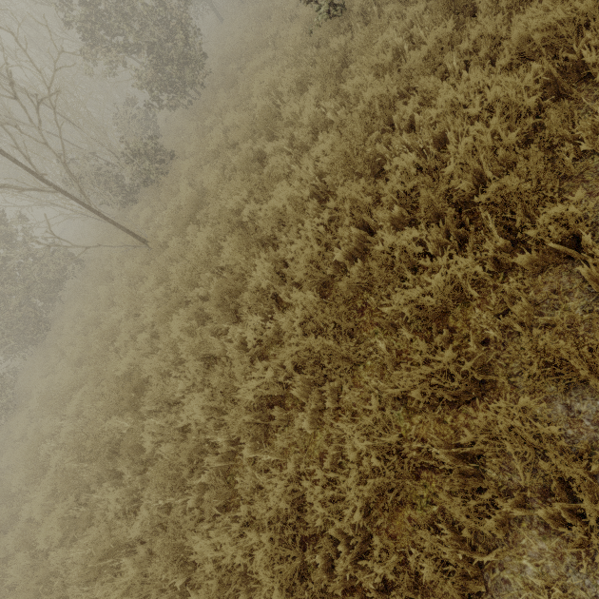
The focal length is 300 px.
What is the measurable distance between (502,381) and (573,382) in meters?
0.44

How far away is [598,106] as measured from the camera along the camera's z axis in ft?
8.32

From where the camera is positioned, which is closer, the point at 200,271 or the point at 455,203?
the point at 455,203

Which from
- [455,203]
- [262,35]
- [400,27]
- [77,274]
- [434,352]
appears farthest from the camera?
[77,274]

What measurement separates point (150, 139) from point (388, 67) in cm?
1072

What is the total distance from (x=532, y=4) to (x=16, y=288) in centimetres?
1686

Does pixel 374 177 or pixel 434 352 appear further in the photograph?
pixel 374 177

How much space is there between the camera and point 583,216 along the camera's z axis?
257 cm

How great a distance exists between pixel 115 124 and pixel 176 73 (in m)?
7.54

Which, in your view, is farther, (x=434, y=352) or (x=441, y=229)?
(x=441, y=229)

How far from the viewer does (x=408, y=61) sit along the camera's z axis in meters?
4.85

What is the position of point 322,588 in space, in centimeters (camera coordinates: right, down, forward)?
(19, 238, 251)

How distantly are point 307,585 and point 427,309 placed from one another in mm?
2663

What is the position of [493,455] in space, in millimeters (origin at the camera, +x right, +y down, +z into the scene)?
(1456, 1172, 2279)

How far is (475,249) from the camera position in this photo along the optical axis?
295 cm

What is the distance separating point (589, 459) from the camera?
194 cm

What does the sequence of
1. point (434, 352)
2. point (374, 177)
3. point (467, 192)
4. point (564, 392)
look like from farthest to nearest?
point (374, 177), point (467, 192), point (434, 352), point (564, 392)

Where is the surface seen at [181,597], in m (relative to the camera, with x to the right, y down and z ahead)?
(-1.40, 3.51, 3.58)

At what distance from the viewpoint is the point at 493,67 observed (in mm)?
3978

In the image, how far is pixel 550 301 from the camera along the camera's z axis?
2487mm

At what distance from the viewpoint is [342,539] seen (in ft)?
8.67

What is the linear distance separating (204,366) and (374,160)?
440 centimetres

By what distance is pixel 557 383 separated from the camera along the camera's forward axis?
7.28 ft
